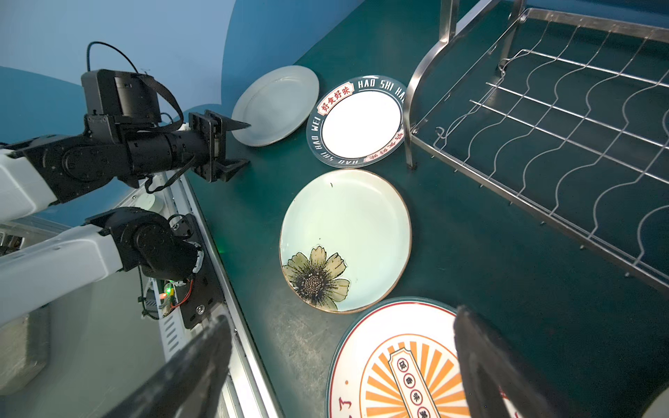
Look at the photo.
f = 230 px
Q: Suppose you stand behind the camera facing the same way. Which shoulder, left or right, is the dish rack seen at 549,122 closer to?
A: right
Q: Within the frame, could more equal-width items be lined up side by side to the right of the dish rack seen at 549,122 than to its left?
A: no
